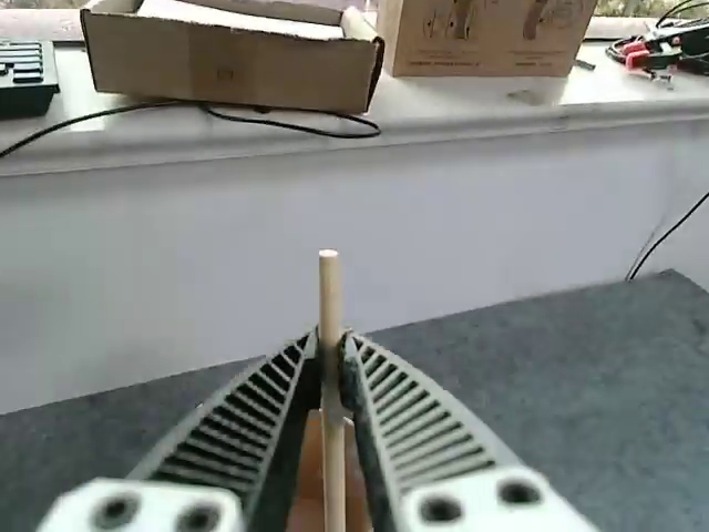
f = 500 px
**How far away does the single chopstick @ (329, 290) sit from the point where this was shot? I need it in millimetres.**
roughly 132 millimetres

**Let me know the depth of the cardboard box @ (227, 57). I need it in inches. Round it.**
roughly 13 inches

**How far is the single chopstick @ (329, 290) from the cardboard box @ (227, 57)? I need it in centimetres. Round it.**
roughly 26 centimetres

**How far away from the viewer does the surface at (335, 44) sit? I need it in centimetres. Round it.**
roughly 34 centimetres

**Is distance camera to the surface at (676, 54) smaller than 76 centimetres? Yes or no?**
yes

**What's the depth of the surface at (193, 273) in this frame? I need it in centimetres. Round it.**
roughly 44 centimetres

